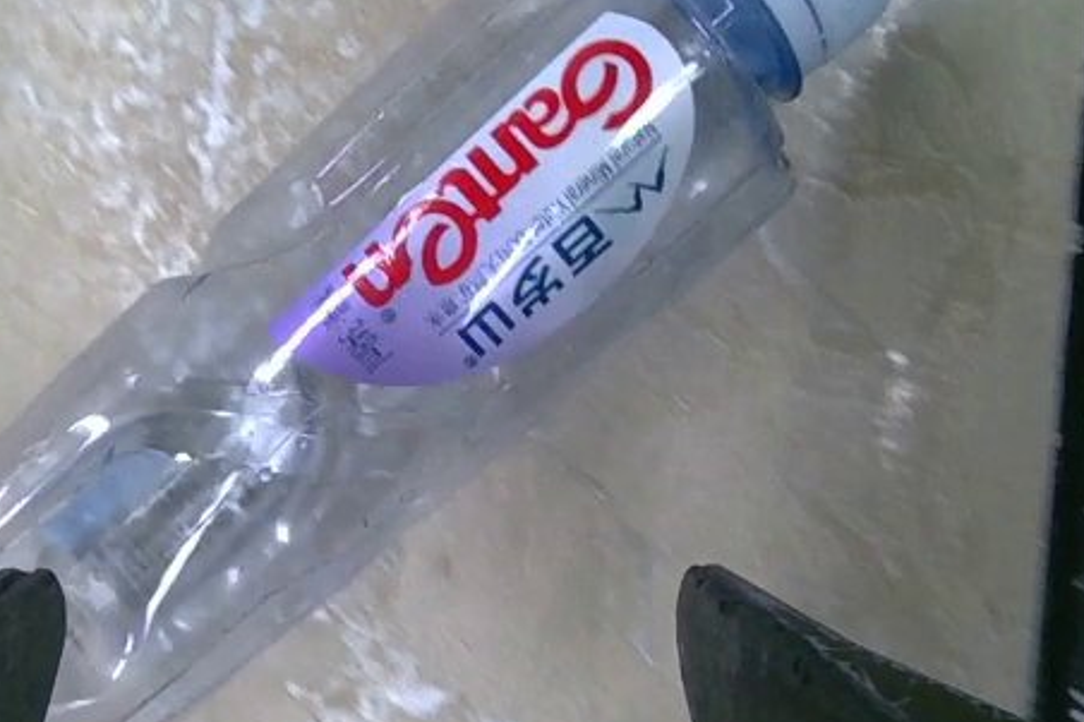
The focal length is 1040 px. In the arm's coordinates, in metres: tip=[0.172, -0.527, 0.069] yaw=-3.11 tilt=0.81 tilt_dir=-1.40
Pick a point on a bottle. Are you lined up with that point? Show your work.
Bottle: pixel (547, 166)
Going straight down, the gripper lands at: (415, 536)
Error right in the picture ≈ 0.026 m
Error up in the picture ≈ 0.058 m
Picture right, in the arm's axes = (cos(yaw), sin(yaw)) = (cos(-3.11), sin(-3.11)) = (-1.000, -0.032)
Picture up, in the arm's axes = (-sin(yaw), cos(yaw)) = (0.032, -1.000)
Move = error right × picture right + error up × picture up = 0.026 × (-1.000, -0.032) + 0.058 × (0.032, -1.000) = (-0.024, -0.059) m
New position = tip + move = (0.172, -0.527) + (-0.024, -0.059) = (0.148, -0.586) m
Length of the move = √((-0.024)² + (-0.059)²) = 0.064 m
Lined up (within 0.02 m)? 0.064 ≥ 0.02, so no
